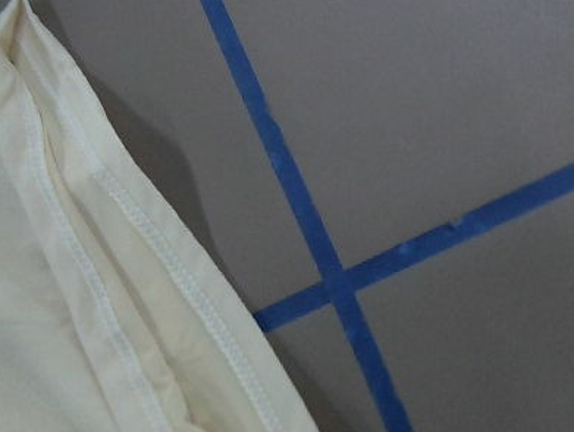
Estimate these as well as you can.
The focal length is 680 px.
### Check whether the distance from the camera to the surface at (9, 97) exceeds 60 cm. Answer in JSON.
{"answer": false}

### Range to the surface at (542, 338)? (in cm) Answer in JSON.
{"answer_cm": 24.9}

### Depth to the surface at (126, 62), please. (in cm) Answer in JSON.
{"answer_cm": 33.2}

